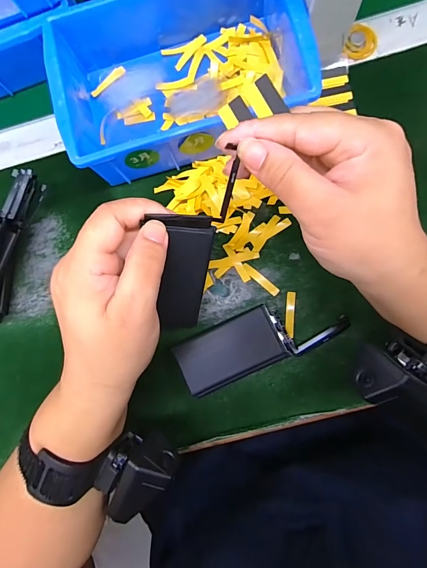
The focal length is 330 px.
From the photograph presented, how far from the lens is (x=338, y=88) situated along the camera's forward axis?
11.43 inches

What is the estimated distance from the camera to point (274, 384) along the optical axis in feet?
0.904

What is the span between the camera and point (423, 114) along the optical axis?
28.9cm

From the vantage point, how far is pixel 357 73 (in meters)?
0.290

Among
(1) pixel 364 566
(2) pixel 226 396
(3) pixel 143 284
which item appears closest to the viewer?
(3) pixel 143 284

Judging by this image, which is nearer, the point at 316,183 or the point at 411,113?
the point at 316,183

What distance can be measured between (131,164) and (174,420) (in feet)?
0.719

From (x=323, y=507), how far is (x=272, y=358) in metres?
0.108

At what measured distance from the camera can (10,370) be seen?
0.307 m

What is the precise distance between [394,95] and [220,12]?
171 millimetres

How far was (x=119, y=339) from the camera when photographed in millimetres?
167

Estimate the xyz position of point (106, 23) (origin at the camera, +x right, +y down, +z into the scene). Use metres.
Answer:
(-0.096, -0.234, 0.295)

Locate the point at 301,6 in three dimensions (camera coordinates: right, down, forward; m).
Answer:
(0.065, -0.206, 0.243)

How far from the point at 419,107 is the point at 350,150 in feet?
0.682

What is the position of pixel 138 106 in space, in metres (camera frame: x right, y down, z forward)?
(-0.071, -0.167, 0.309)

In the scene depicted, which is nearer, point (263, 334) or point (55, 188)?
point (263, 334)

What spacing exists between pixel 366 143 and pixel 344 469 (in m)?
0.230

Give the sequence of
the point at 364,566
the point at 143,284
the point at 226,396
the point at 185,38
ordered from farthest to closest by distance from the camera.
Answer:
the point at 185,38 > the point at 226,396 > the point at 364,566 > the point at 143,284

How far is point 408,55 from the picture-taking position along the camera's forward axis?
29.9 cm

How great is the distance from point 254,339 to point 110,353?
0.136 m

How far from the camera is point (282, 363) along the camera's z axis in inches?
10.88

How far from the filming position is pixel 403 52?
0.299m
